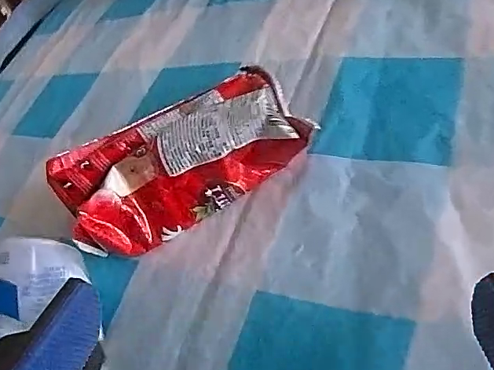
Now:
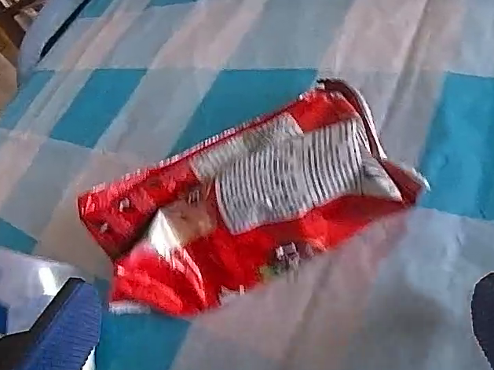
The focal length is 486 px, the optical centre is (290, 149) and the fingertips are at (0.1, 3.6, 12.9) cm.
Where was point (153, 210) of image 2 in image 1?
[108, 166]
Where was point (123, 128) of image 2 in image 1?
[80, 120]
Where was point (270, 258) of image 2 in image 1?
[201, 199]
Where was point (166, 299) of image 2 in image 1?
[118, 238]
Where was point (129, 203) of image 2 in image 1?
[89, 163]
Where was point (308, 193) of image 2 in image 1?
[227, 140]
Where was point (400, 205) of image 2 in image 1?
[298, 143]
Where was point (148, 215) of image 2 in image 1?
[104, 171]
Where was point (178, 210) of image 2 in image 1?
[128, 164]
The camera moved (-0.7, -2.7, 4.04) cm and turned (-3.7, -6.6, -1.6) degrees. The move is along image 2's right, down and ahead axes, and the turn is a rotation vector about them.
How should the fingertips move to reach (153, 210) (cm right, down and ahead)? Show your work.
In image 1: (108, 166)
Lens distortion: small
Without the rotation = (108, 166) rotated by (3.7, 6.6, 1.6) degrees = (169, 130)
Parallax in y = 130 - 210 = -80 px
Pixels from centre = 130 - 149 = -19 px
Depth = (focal length × move down - pixels from centre × move ahead) / parallax = (486 × (-2.7) - (-19) × 4.04) / (-80) = (-1312.2 - (-76.76)) / (-80) = -1235.44 / (-80) = 15.4 cm
Right of the camera ≈ -4.5 cm
Down from the camera ≈ 2.0 cm
From the fingertips = (right, down, depth) - fingertips = (-4.5, 2.0, 15.4) - (0.1, 3.6, 12.9) = (-4.6, -1.6, 2.5) cm
Would closing now pinch that exact spot? no
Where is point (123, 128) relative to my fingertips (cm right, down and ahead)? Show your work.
In image 1: (80, 120)
Lens distortion: large, but it has little effect on this depth
Without the rotation = (80, 120) rotated by (3.7, 6.6, 1.6) degrees = (144, 85)
Parallax in y = 85 - 128 = -43 px
Pixels from centre = 85 - 149 = -64 px
Depth = (focal length × move down - pixels from centre × move ahead) / parallax = (486 × (-2.7) - (-64) × 4.04) / (-43) = (-1312.2 - (-258.56)) / (-43) = -1053.64 / (-43) = 24.5 cm
Right of the camera ≈ -8.7 cm
Down from the camera ≈ -1.1 cm
From the fingertips = (right, down, depth) - fingertips = (-8.7, -1.1, 24.5) - (0.1, 3.6, 12.9) = (-8.8, -4.7, 11.6) cm
Would closing now pinch that exact spot? no
